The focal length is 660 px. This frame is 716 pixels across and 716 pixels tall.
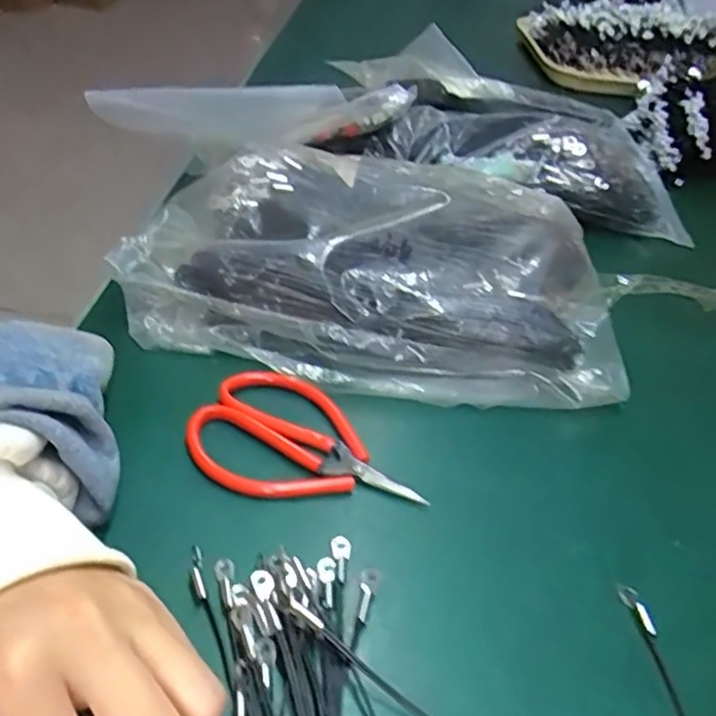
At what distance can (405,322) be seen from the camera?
355 mm

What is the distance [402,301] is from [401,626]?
0.537ft

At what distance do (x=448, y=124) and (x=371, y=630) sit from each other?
1.207 feet

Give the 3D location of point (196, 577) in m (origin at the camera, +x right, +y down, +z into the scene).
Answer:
(-0.064, 0.087, 0.263)

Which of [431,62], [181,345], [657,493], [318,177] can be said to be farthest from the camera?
[431,62]

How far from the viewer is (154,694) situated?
0.612 ft

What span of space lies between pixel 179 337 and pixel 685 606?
0.900 feet

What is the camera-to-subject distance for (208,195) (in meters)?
0.415

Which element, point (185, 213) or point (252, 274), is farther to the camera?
point (185, 213)

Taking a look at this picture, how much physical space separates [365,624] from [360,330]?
153 mm

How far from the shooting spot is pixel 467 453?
1.092ft

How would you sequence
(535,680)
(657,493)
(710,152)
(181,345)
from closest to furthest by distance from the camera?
(535,680)
(657,493)
(181,345)
(710,152)

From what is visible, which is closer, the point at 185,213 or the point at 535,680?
the point at 535,680

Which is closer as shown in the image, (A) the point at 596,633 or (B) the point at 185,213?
(A) the point at 596,633

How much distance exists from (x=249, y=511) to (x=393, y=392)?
103 mm

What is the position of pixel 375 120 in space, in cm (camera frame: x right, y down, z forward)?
(1.2, -16.5, 46.2)

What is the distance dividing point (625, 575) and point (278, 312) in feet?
0.689

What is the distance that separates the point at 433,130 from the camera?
1.583 ft

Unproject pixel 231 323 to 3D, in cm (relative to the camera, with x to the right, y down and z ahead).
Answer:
(-7.0, -1.9, 36.6)

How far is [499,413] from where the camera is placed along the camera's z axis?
0.354 m

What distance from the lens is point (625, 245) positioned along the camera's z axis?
1.741 ft

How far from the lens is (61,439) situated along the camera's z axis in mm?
250

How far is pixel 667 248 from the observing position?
0.520 metres
